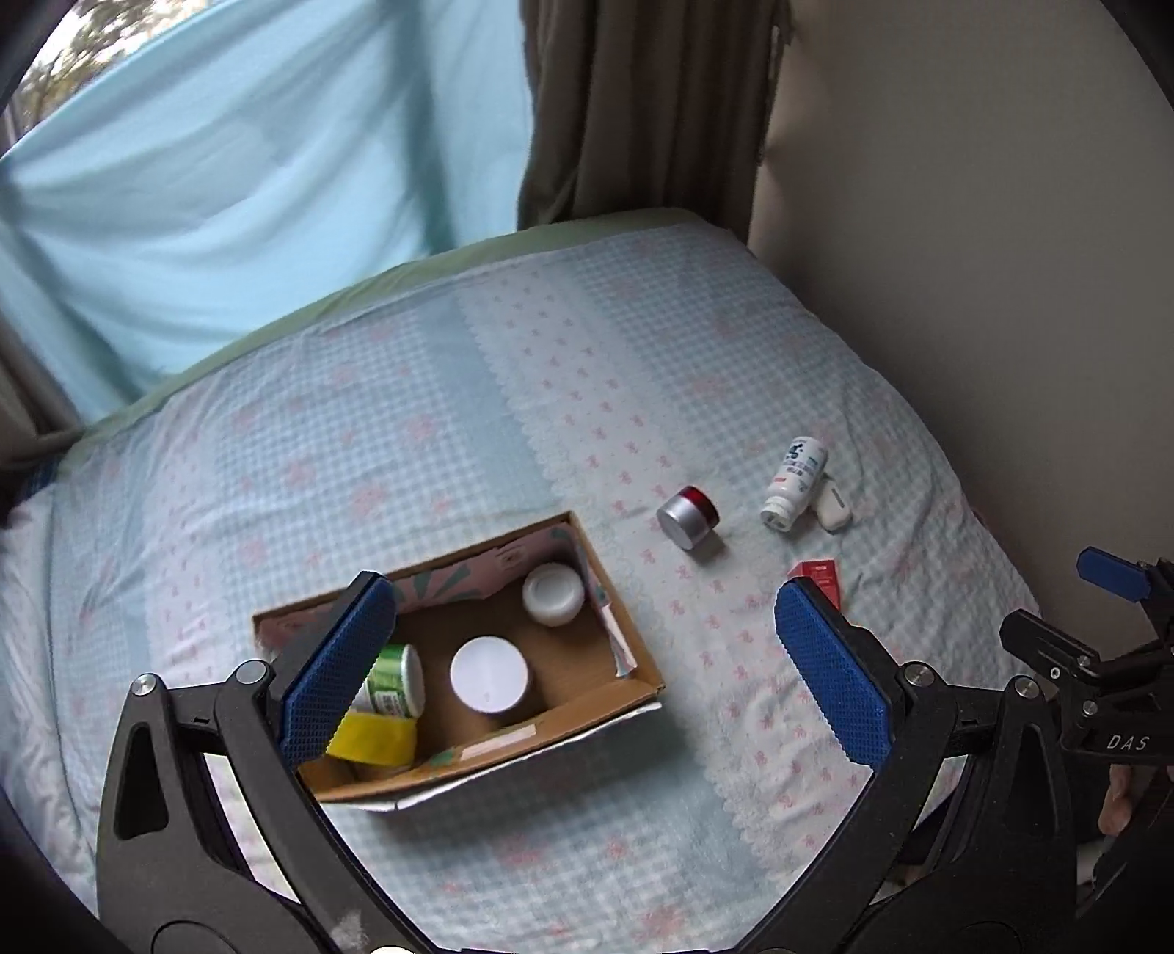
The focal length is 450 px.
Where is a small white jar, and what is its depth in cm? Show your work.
Pixel: (555, 593)
Edge pixels: (522, 594), (585, 594)
Size in pixels = 585 - 522 = 63 px
Physical size ≈ 5.5 cm
Depth = focal length · physical size / size in pixels = 450 · 5.5 / 63 = 39.3 cm
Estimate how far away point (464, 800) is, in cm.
31.1
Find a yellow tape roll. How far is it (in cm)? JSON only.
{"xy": [373, 738], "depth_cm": 27.2}
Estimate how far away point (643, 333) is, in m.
0.607
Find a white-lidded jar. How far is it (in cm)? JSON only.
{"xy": [489, 674], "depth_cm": 34.8}
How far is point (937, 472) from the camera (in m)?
0.498
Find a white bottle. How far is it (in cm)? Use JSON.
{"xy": [795, 483], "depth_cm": 44.5}
